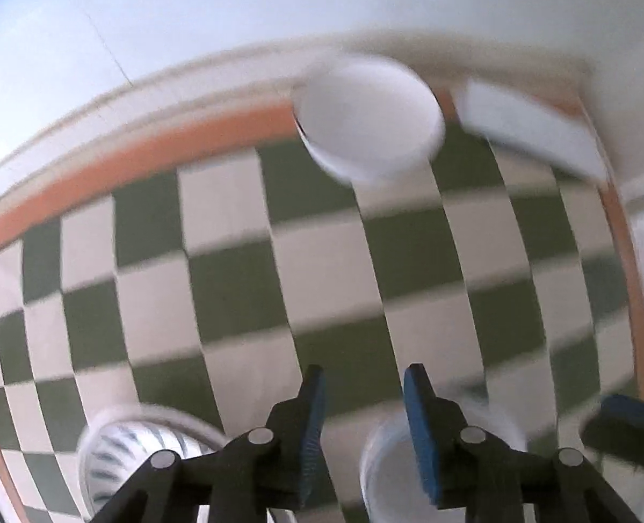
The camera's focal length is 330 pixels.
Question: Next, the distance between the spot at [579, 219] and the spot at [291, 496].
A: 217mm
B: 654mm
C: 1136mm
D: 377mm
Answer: D

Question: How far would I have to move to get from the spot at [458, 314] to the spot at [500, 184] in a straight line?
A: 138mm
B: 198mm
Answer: A

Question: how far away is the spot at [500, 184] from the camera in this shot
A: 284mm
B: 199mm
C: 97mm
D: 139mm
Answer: A

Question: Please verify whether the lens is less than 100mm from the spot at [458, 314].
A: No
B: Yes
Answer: A

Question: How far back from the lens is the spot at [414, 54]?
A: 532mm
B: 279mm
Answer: B

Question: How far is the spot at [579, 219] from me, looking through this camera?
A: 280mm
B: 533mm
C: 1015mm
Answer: A

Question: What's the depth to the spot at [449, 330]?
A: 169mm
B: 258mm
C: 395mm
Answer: B

